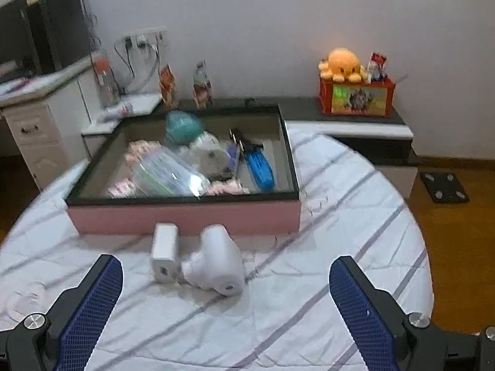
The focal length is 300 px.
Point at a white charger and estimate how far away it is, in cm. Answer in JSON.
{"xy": [165, 263], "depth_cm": 28.5}
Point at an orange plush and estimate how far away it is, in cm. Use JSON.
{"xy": [342, 66], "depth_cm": 113.1}
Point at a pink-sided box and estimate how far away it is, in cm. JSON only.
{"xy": [95, 212], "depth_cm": 33.9}
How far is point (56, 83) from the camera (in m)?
1.097
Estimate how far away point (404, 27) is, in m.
1.129
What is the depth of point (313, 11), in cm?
118.8
